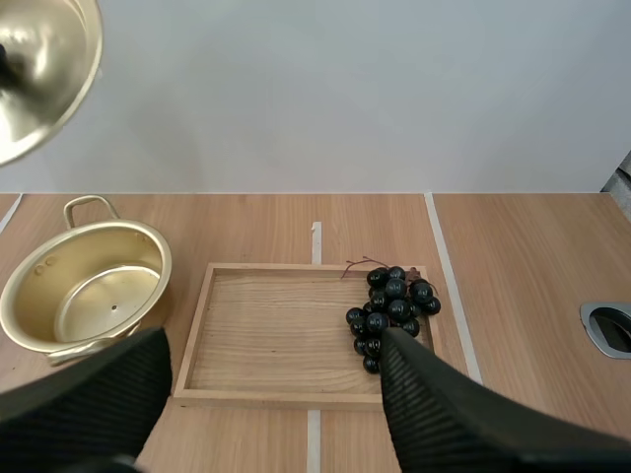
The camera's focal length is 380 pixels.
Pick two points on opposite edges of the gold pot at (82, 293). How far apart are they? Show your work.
Actual span ≈ 16.2 cm
Edge pixels: (37, 351), (138, 221)
Apparent span = √((138 - 37)² + (351 - 221)²) = 165 px
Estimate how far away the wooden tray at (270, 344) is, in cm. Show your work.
Actual span ≈ 16.0 cm
Edge pixels: (277, 407), (279, 265)
Apparent span = √((279 - 277)² + (407 - 265)²) = 142 px
Distance from the camera = focal length × actual span / apparent span = 380 × 16.0 / 142 = 42.8 cm
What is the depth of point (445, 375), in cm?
8.2
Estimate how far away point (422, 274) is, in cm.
44.9
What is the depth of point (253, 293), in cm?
45.3
